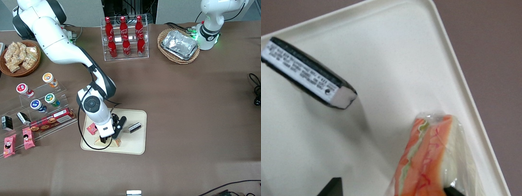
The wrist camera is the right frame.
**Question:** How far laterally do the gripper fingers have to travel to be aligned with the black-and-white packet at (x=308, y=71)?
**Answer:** 3.0 in left

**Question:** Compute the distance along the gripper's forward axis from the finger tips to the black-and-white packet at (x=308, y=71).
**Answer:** around 0.5 in

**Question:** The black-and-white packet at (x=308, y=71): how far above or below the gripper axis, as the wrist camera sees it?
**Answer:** 3.5 in up

